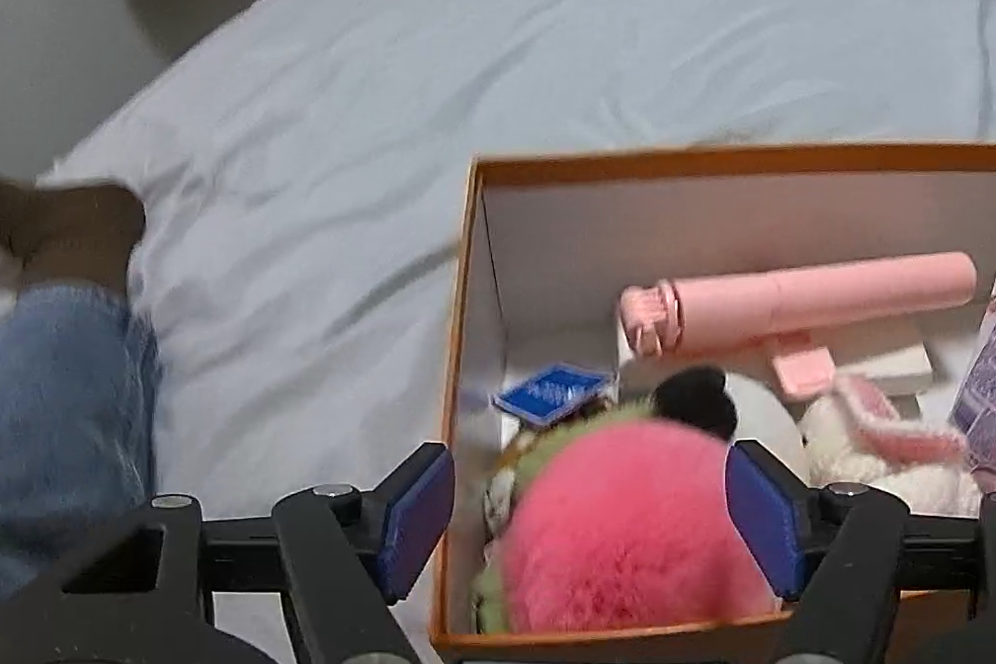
gripper opening for the pink selfie stick = 30 mm
the blue card located at (x=554, y=391) camera range = 323 mm
camera range to the pink fluffy toy = 198 mm
nearer to lens (the pink selfie stick / the brown sock located at (x=77, y=231)) = the pink selfie stick
